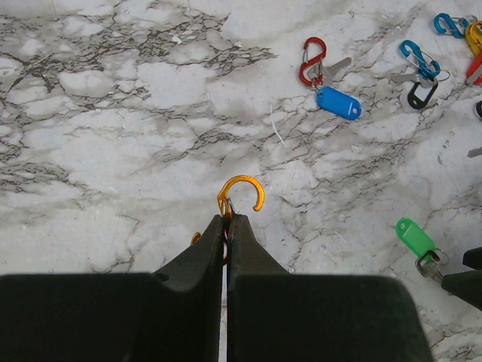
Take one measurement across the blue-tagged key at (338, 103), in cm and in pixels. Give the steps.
Real size ≈ 2.1 cm
Edge pixels: (334, 113), (343, 93)
Size in pixels = √((343 - 334)² + (113 - 93)²) = 22 px
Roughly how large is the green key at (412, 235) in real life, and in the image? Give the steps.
Real size ≈ 4.1 cm
Edge pixels: (399, 221), (427, 251)
Size in pixels = √((427 - 399)² + (251 - 221)²) = 41 px
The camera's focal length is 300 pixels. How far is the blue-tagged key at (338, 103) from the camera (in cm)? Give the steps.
Depth = focal length × real size / size in pixels = 300 × 2.1 / 22 = 28.6 cm
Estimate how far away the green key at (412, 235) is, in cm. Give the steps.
Depth = focal length × real size / size in pixels = 300 × 4.1 / 41 = 30.0 cm
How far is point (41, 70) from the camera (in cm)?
22.7
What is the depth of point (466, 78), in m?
0.329
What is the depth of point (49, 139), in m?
0.221
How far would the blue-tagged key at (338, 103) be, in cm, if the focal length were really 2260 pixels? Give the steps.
Depth = focal length × real size / size in pixels = 2260 × 2.1 / 22 = 215.7 cm
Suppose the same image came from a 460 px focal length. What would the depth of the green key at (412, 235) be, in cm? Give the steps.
Depth = focal length × real size / size in pixels = 460 × 4.1 / 41 = 46.0 cm
